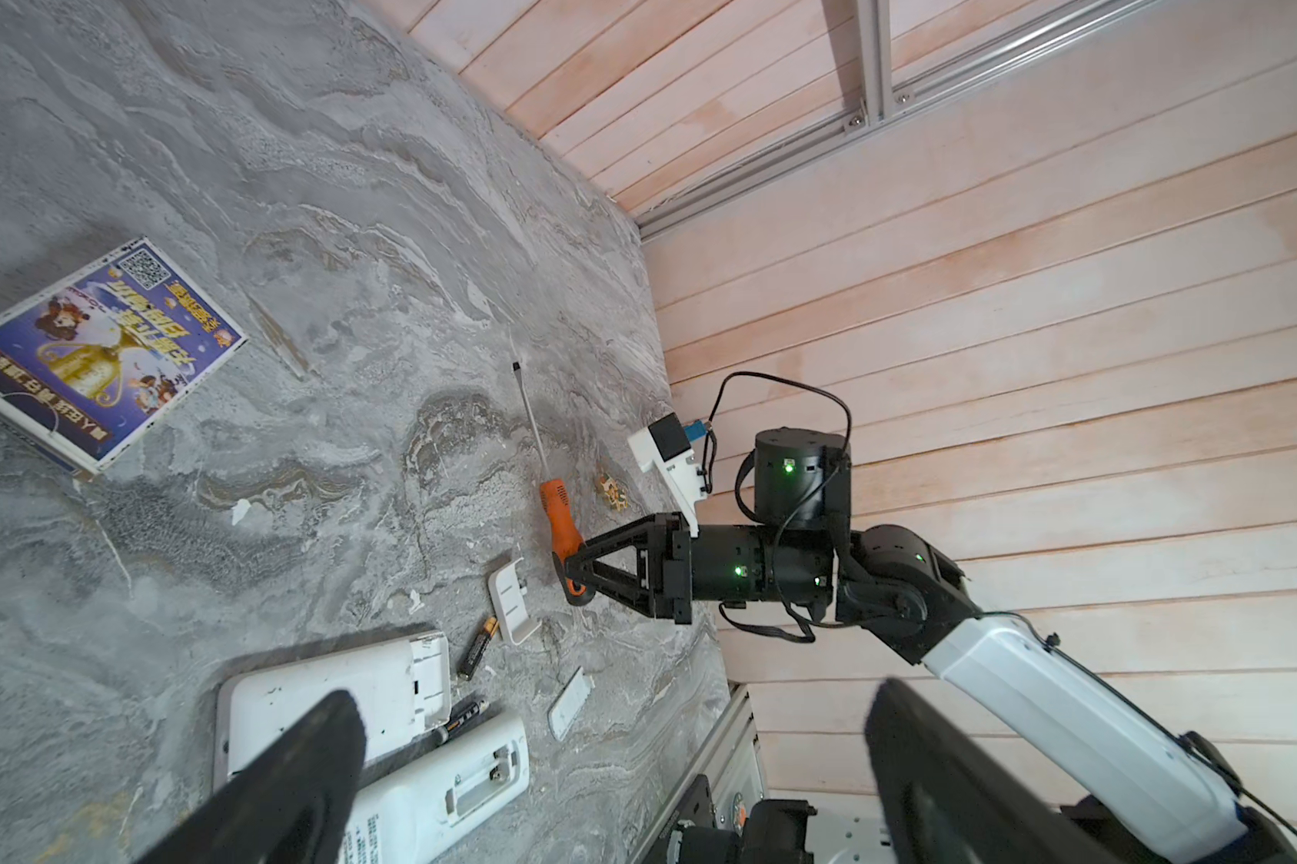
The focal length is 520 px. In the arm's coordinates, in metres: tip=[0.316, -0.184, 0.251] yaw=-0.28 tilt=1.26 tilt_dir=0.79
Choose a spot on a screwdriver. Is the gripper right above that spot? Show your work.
Screwdriver: pixel (554, 490)
Where the gripper would land: (105, 733)
Offset right in the image ≈ 0.248 m
Offset up in the image ≈ 0.176 m
Image right, in the arm's axes = (cos(yaw), sin(yaw)) = (cos(-0.28), sin(-0.28)) = (0.961, -0.276)
Image up, in the arm's axes = (-sin(yaw), cos(yaw)) = (0.276, 0.961)
Move = offset right * image right + offset up * image up = 0.248 * (0.961, -0.276) + 0.176 * (0.276, 0.961) = (0.287, 0.101) m
Target = tip + move = (0.316, -0.184) + (0.287, 0.101) = (0.603, -0.083) m
Length of the move = sqrt(0.287^2 + 0.101^2) = 0.304 m
Lined up (within 0.02 m)? 0.304 >= 0.02, so no
